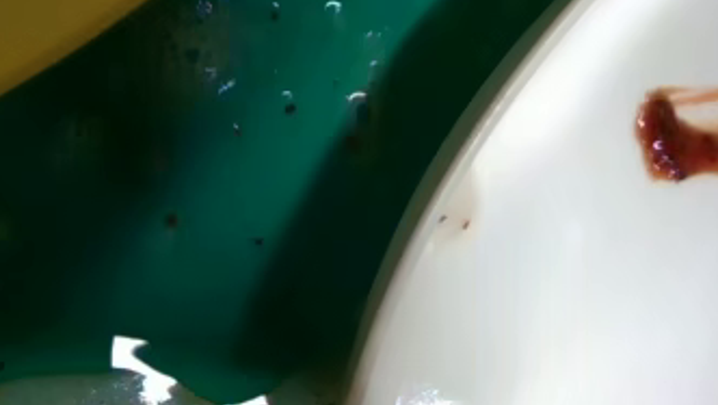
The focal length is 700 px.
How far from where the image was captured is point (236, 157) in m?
0.089

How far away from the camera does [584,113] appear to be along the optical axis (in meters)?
0.094

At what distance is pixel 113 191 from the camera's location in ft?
0.282

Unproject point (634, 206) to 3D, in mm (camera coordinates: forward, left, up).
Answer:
(102, -40, -1)

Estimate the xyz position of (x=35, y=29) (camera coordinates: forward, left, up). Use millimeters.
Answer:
(75, 35, 19)

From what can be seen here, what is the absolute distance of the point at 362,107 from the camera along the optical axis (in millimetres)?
90

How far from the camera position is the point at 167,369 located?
98mm

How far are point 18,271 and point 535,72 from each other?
7.0 cm

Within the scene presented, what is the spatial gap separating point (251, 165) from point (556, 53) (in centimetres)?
4.1

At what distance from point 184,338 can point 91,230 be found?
0.067 feet

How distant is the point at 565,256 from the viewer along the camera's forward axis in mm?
101

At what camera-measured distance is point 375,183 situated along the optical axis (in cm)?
9.4

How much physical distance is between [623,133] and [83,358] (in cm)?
8.0

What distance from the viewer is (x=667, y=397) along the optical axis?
0.379 ft

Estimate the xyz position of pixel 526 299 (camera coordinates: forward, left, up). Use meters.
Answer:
(0.101, -0.024, -0.014)

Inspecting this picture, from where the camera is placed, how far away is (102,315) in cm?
9.2

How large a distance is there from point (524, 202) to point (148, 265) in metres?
0.051

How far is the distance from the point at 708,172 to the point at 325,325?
60mm
